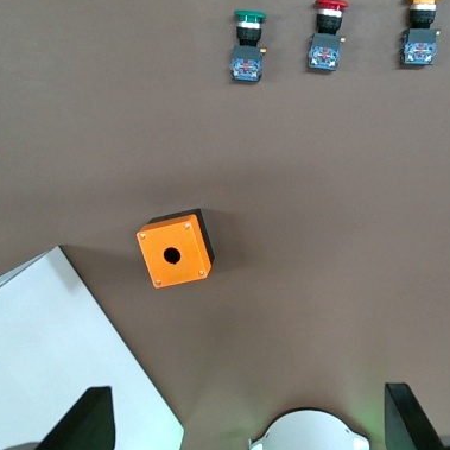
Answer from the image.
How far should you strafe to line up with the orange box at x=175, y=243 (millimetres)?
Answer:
It's 115 millimetres to the left.
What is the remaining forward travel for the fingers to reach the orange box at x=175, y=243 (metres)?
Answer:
0.410 metres.
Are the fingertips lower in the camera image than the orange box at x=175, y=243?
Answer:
Yes.
